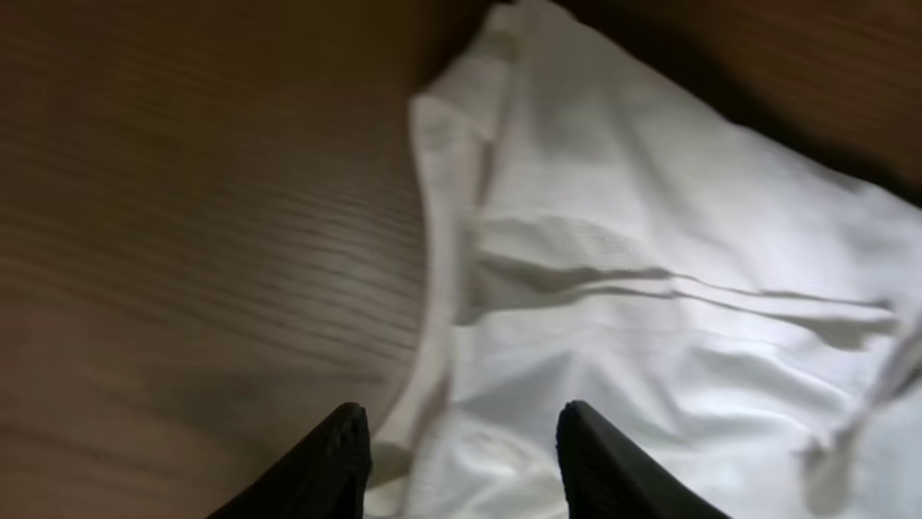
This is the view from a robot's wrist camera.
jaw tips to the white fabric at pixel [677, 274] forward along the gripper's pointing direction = 9.6 centimeters
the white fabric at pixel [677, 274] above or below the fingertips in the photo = above
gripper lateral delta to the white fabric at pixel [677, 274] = 8.6 centimeters right
